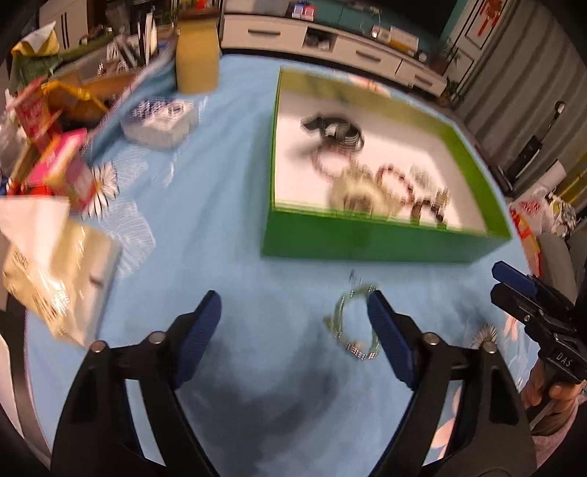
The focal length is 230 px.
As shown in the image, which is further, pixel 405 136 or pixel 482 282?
pixel 405 136

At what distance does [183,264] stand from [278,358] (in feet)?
0.329

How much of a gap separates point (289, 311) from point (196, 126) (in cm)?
23.0

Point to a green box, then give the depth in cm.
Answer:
[367, 240], 15.1 cm

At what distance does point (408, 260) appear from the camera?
19.2cm

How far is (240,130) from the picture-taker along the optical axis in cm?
24.1

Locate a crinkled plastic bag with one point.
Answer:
(55, 272)

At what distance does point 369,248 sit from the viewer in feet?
0.534

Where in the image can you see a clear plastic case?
(161, 121)

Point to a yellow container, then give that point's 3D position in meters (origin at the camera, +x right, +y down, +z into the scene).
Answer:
(196, 54), at (-0.133, -0.244, 0.215)

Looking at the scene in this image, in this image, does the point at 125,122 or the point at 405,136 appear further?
the point at 405,136

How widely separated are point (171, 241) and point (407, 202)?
25.1 centimetres

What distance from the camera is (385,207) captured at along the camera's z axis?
0.186 metres

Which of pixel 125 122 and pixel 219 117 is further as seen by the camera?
pixel 219 117

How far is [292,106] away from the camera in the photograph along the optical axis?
0.843 feet

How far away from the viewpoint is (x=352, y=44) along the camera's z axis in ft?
4.032

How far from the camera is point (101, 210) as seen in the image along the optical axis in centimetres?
15.7

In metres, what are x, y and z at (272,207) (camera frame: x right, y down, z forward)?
(-0.011, -0.013, 0.116)

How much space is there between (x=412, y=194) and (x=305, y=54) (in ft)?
5.546

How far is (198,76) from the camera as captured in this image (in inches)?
9.72

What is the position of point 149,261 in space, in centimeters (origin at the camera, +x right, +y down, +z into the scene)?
(-11.5, 2.2, 15.3)
